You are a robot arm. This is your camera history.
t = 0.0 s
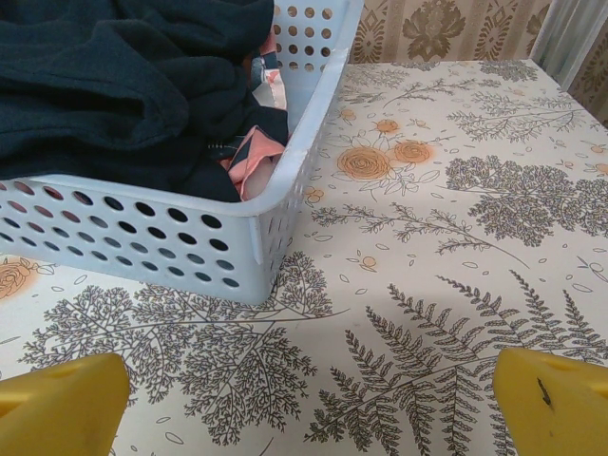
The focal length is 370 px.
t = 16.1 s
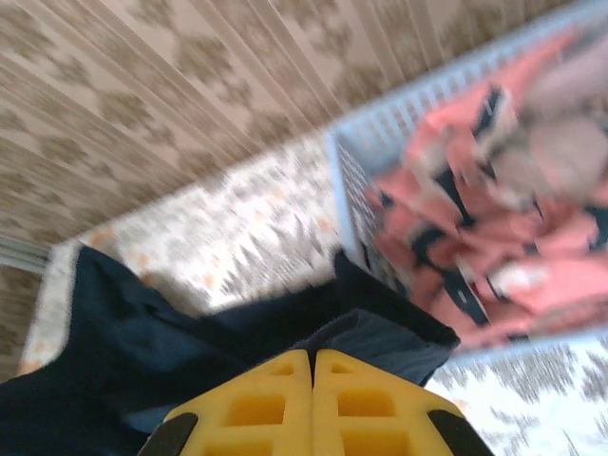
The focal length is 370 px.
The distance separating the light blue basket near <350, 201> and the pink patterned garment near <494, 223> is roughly 128 mm.
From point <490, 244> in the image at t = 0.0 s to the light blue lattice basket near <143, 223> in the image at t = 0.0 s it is 194 mm.
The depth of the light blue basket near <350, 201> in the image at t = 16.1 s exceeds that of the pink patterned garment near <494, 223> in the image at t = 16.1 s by 79 mm.
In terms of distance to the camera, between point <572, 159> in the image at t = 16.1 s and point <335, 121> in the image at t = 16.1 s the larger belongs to point <335, 121> in the image at t = 16.1 s.
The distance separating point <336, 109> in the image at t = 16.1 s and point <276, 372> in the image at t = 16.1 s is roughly 480 mm.
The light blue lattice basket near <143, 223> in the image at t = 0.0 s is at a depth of 160 mm.
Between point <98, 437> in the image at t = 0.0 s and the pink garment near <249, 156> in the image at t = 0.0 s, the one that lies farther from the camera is the pink garment near <249, 156> in the image at t = 0.0 s.
